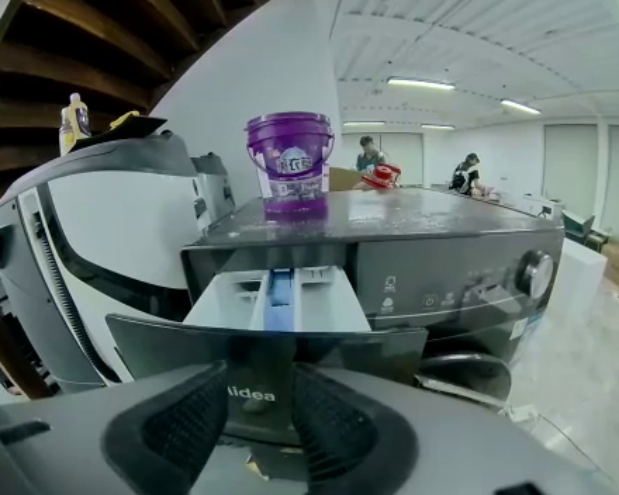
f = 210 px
[request] What is the depth value of the dark grey front-loading washing machine at (455, 274)?
[reply] Around 9.1 inches.
